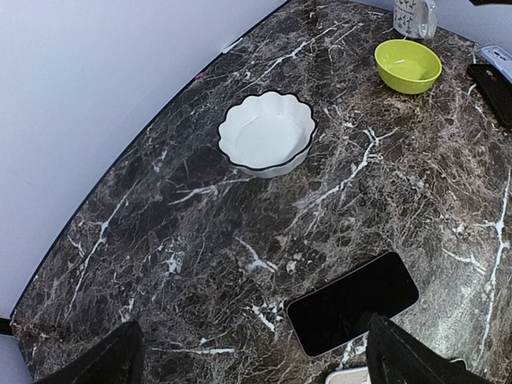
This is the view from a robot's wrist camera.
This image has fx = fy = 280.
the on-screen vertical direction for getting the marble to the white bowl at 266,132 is up
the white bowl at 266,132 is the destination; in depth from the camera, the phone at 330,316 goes farther
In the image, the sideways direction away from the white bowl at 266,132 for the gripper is left.
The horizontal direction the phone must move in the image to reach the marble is left.
